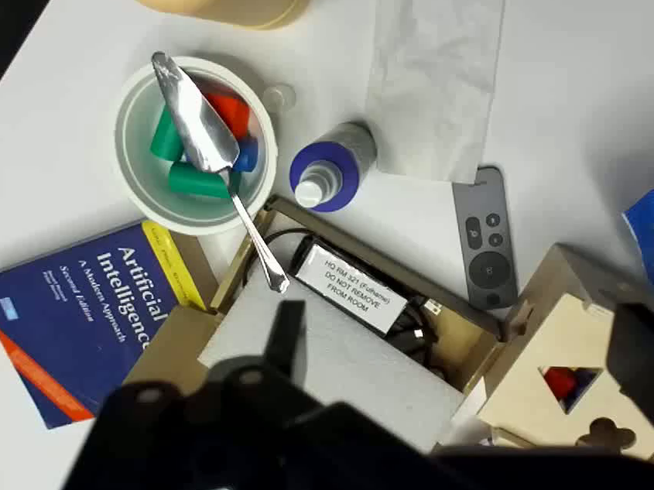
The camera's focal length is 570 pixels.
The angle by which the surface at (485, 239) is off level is 1 degree.
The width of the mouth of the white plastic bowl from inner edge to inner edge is 13.9 cm.
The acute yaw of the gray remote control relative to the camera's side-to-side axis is 78 degrees.
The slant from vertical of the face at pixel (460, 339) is 87 degrees.
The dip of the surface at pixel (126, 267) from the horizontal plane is 1 degree.
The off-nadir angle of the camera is 20 degrees.
